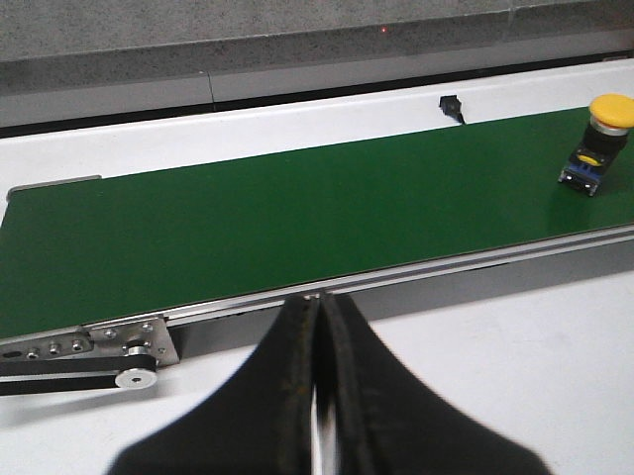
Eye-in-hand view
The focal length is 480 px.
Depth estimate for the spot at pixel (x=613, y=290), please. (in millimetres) I'd estimate 422 millimetres.
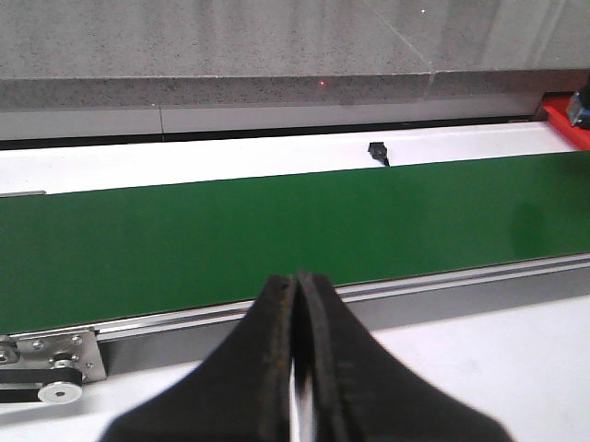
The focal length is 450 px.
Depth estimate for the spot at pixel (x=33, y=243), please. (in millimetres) I'd estimate 370 millimetres.
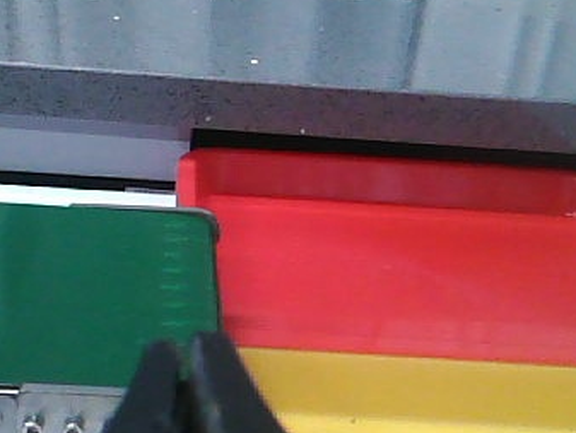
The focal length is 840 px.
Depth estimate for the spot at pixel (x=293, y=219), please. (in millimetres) I'd estimate 606 millimetres.
